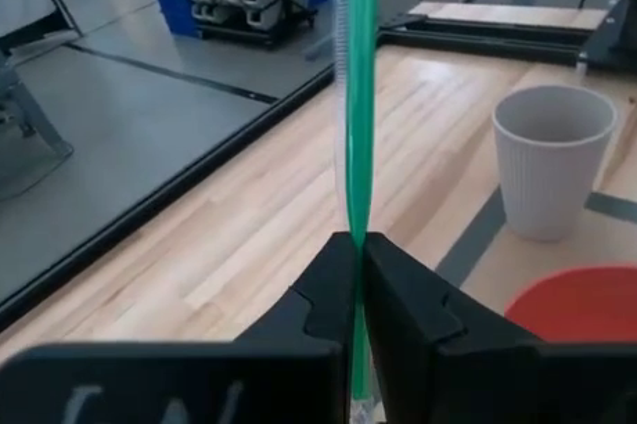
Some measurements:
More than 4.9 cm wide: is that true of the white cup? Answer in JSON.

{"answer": true}

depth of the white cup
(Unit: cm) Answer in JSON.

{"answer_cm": 36.0}

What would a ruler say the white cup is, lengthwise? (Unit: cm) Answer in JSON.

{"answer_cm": 12.5}

